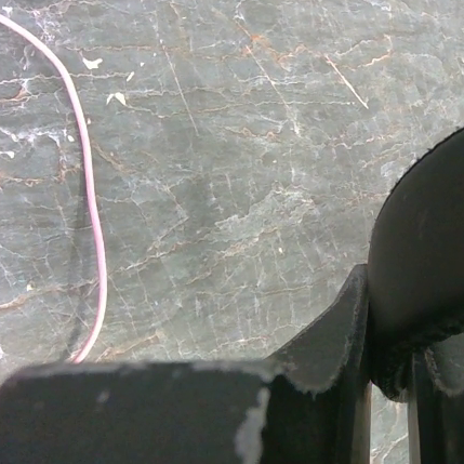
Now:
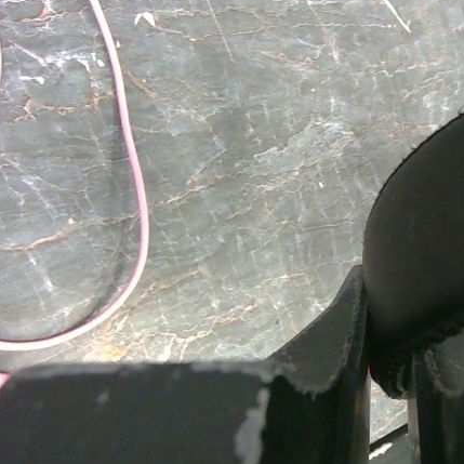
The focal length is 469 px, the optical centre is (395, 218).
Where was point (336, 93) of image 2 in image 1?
[297, 164]
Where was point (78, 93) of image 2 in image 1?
[46, 166]
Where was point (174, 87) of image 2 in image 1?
[141, 159]
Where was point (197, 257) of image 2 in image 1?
[154, 322]
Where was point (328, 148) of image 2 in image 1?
[288, 215]
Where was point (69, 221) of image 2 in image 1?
[27, 287]
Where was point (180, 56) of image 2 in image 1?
[147, 132]
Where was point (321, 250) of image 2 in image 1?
[280, 313]
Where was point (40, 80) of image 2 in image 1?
[10, 154]
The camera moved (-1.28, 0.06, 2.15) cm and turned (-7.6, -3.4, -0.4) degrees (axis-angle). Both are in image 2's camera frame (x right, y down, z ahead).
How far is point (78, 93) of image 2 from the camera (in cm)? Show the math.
Match in image 1: (46, 166)
Lens distortion: too large to triangulate
Estimated depth ≈ 25.3 cm
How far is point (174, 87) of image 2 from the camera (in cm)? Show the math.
Match in image 1: (141, 159)
Lens distortion: small
With the camera's turn undone = (141, 159) rotated by (7.6, 3.4, 0.4) degrees = (171, 95)
Shift in y = 95 - 87 = 8 px, too small to triangulate
Estimated depth ≈ 29.1 cm
